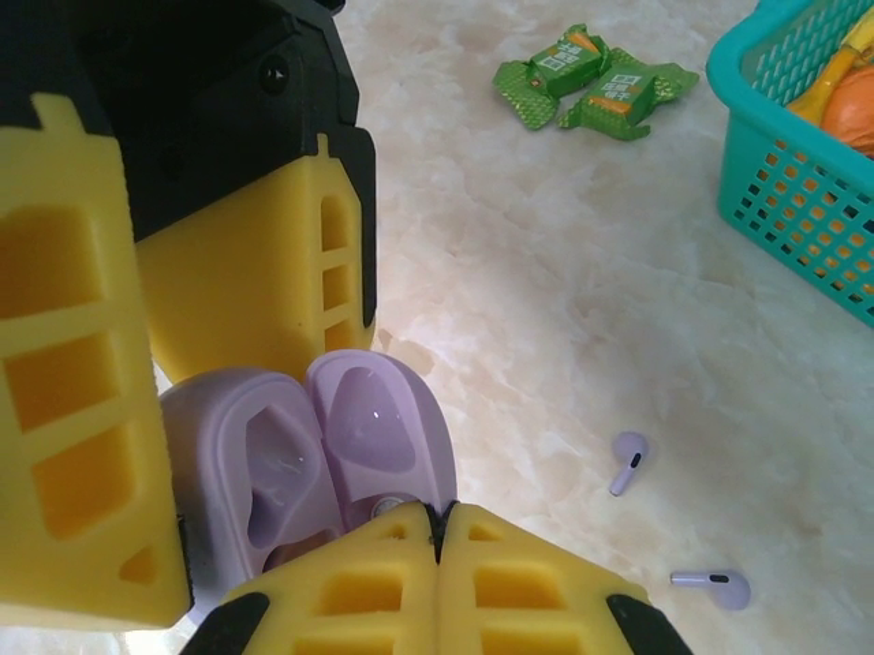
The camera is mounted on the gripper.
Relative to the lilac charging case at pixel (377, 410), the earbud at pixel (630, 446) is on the right in the image.
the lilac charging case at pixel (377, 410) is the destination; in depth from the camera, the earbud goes closer
